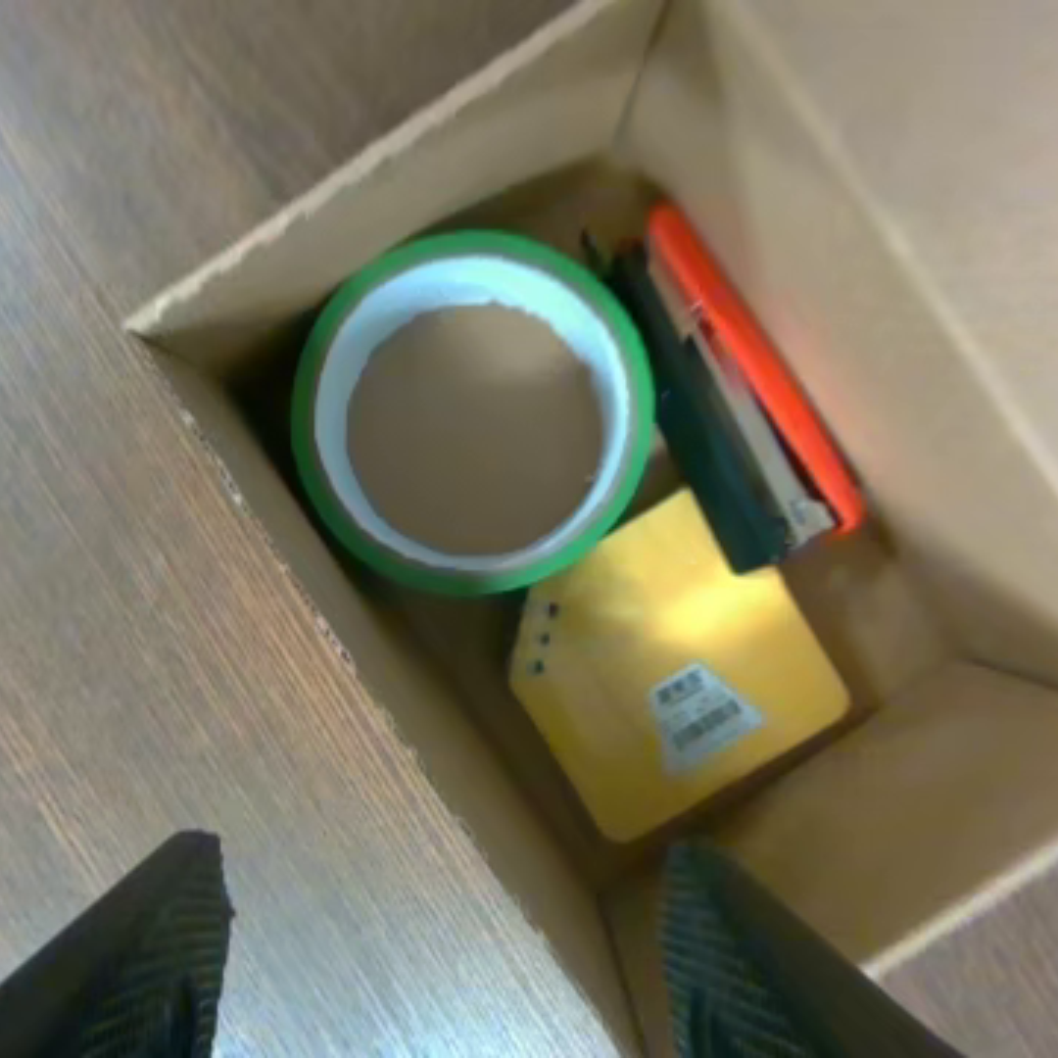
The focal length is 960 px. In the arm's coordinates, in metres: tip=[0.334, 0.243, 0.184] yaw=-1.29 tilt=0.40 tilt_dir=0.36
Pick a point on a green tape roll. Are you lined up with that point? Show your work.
Green tape roll: at (471, 412)
Spot straight below the gripper: (472, 625)
Gap right in the image ≈ 0.000 m
Gap up in the image ≈ 0.064 m
Image right, in the arm's axes = (cos(yaw), sin(yaw)) = (cos(-1.29), sin(-1.29)) = (0.277, -0.961)
Image up, in the arm's axes = (-sin(yaw), cos(yaw)) = (0.961, 0.277)
Move = gap right * image right + gap up * image up = 0.000 * (0.277, -0.961) + 0.064 * (0.961, 0.277) = (0.062, 0.018) m
Goal = tip + move = (0.334, 0.243) + (0.062, 0.018) = (0.396, 0.261) m
Distance to move = sqrt(0.062^2 + 0.018^2) = 0.065 m
Lined up (within 0.02 m)? 0.065 >= 0.02, so no
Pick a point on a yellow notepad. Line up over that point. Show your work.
Yellow notepad: at (680, 700)
Spot straight below the gripper: (472, 625)
Gap right in the image ≈ 0.058 m
Gap up in the image ≈ -0.019 m
Image right, in the arm's axes = (cos(yaw), sin(yaw)) = (cos(-1.29), sin(-1.29)) = (0.277, -0.961)
Image up, in the arm's axes = (-sin(yaw), cos(yaw)) = (0.961, 0.277)
Move = gap right * image right + gap up * image up = 0.058 * (0.277, -0.961) + (-0.019) * (0.961, 0.277) = (-0.002, -0.061) m
Goal = tip + move = (0.334, 0.243) + (-0.002, -0.061) = (0.332, 0.182) m
Distance to move = sqrt((-0.002)^2 + (-0.061)^2) = 0.061 m
Lined up already (within 0.02 m)? 0.061 >= 0.02, so no
